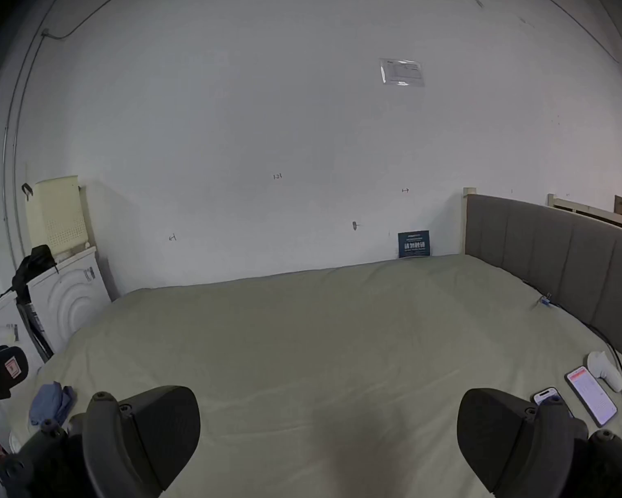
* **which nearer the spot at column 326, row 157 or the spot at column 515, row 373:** the spot at column 515, row 373
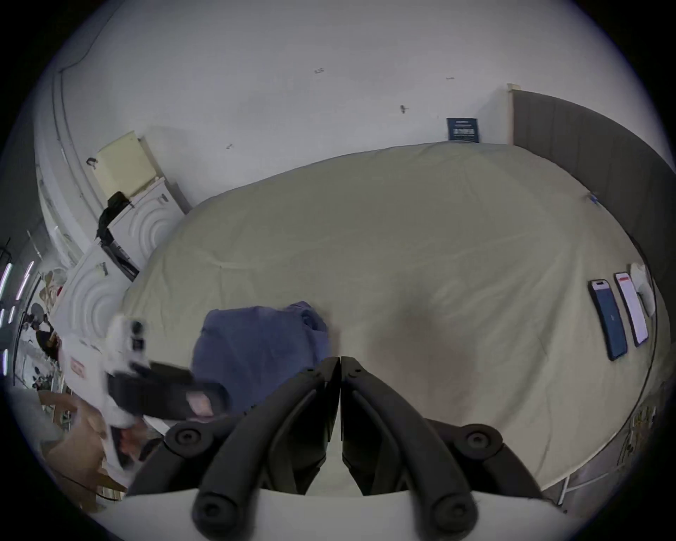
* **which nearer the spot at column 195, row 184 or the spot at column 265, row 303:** the spot at column 265, row 303
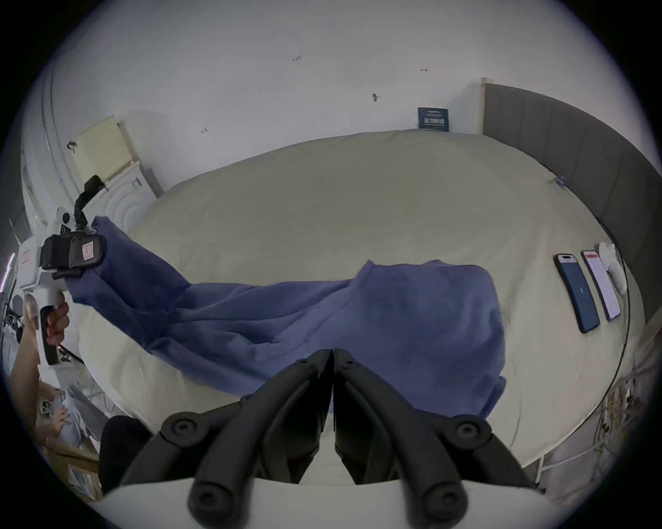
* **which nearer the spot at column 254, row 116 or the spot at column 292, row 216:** the spot at column 292, row 216
